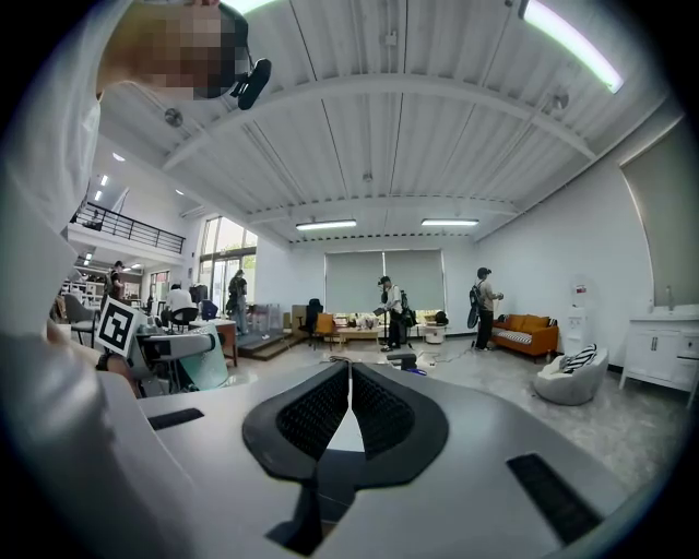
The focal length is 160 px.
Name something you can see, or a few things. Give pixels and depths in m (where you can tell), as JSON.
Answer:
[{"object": "orange sofa", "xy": [528, 329]}, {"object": "white beanbag", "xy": [573, 376]}, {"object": "white ribbed ceiling", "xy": [371, 143], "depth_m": 1.593}, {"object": "white cabinet", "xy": [660, 351]}]

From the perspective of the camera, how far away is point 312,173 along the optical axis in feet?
6.829

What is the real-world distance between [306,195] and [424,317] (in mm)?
4101

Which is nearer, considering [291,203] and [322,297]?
[291,203]

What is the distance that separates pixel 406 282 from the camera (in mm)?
4543

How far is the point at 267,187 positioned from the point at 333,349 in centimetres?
346.8

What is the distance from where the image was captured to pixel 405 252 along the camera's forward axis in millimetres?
4615

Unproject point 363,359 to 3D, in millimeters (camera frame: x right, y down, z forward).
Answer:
(228, 1473, 2958)

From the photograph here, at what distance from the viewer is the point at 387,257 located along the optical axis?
15.372ft

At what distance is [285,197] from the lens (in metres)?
2.611

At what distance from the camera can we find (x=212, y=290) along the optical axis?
5.343m

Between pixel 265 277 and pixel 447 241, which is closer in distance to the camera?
pixel 447 241

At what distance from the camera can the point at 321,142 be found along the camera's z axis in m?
1.568

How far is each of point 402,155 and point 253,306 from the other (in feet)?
17.039

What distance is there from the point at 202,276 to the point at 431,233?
854.0cm

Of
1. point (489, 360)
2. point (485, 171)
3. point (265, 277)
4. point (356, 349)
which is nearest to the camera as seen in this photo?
point (485, 171)

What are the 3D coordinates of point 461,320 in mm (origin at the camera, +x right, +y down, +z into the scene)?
(3092, 1071, 4067)

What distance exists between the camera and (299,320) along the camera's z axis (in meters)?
4.453
